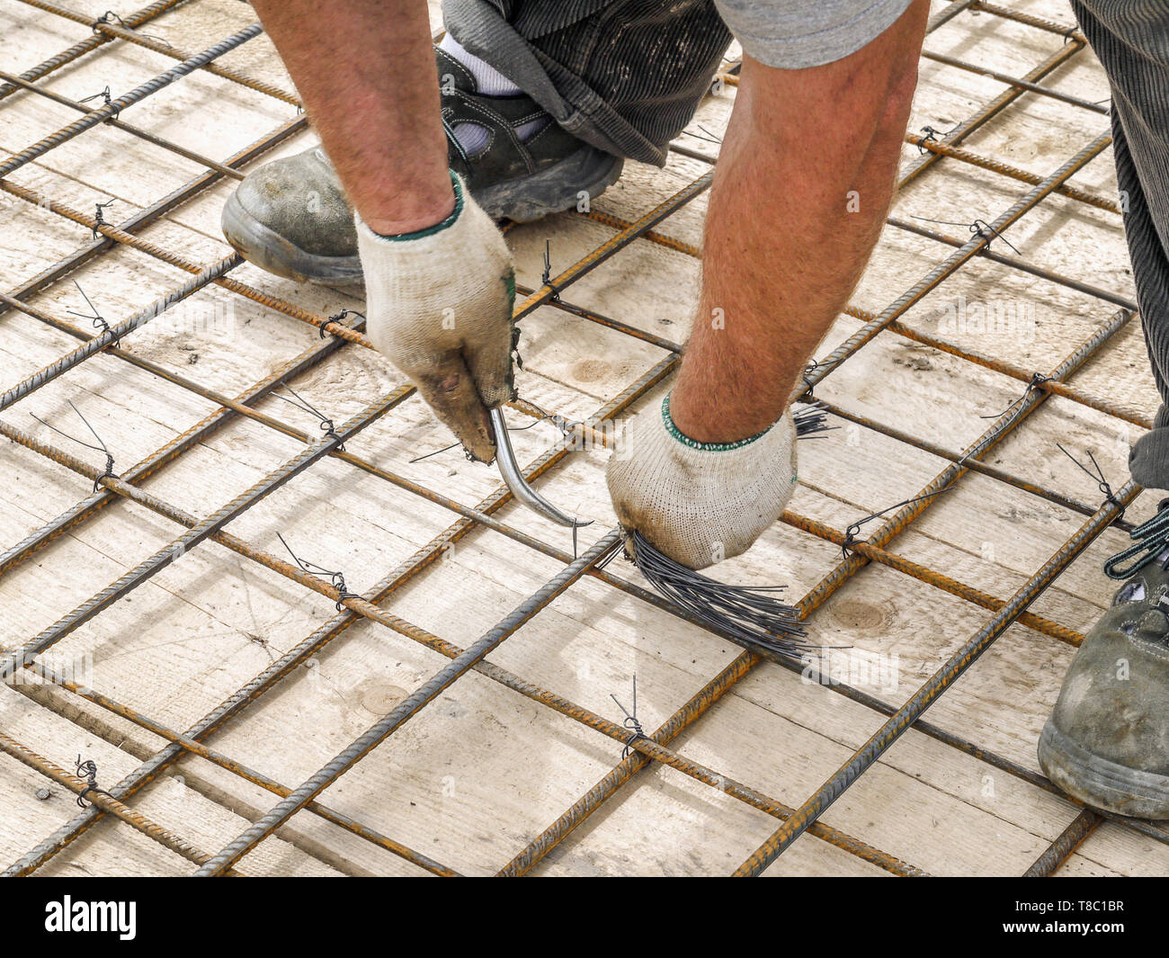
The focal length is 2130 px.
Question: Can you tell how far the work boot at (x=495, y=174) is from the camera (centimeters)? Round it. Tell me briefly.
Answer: About 160cm.

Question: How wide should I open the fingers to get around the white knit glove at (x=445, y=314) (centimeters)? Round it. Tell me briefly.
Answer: Around 9cm across.

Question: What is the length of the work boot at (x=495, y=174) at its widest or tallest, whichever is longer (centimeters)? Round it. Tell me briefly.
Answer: I make the work boot at (x=495, y=174) about 30cm.

